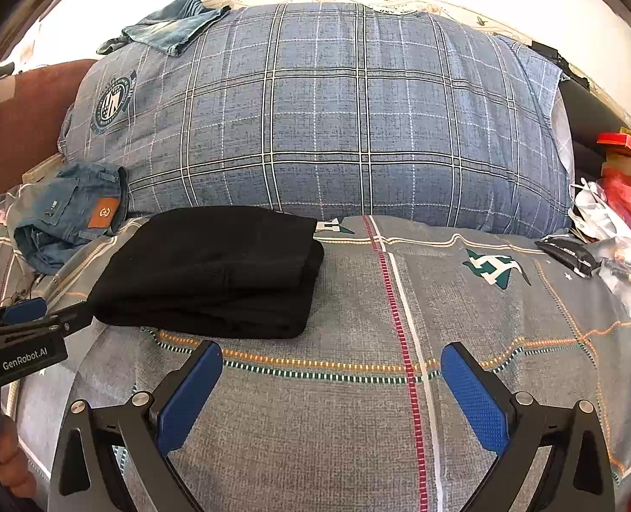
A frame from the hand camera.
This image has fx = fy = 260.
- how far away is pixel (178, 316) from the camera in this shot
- 18.4 cm.
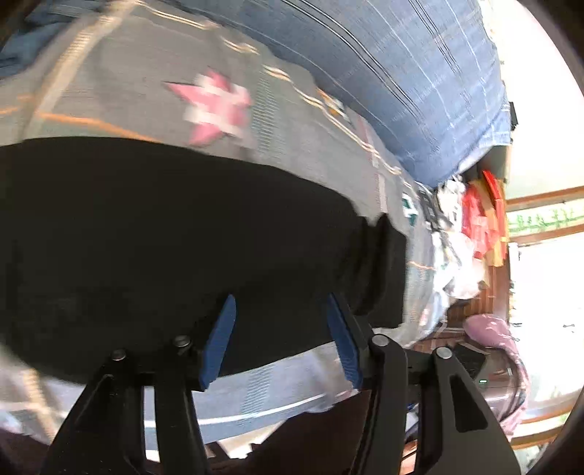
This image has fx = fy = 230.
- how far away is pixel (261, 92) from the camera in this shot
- 18.2 cm.
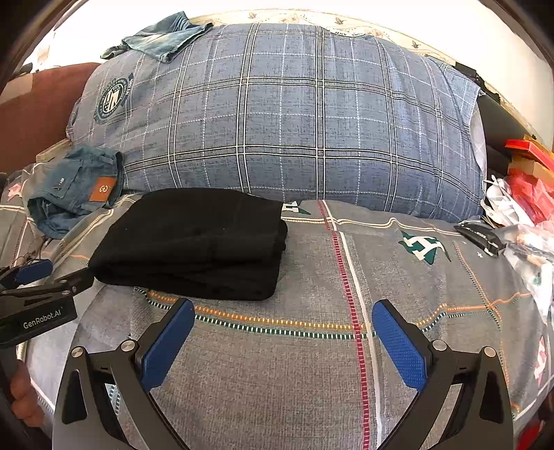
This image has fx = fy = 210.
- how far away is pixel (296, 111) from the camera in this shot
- 36.7 cm.
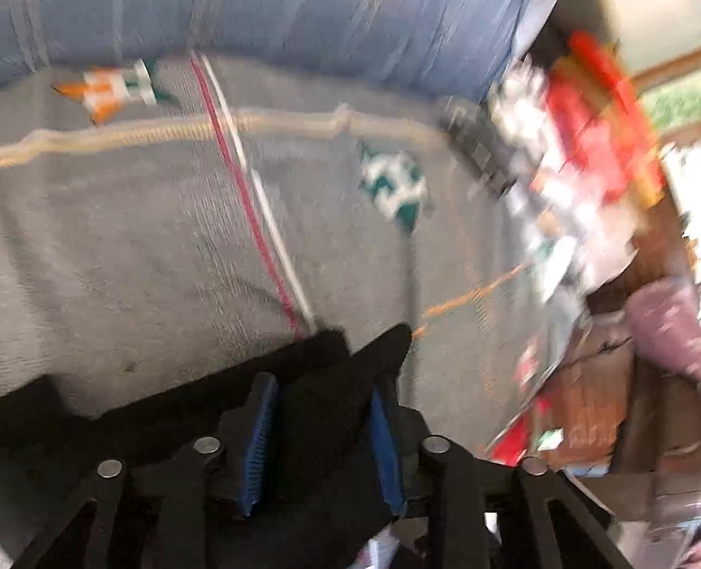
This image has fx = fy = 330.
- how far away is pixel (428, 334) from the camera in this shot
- 27.8 cm.
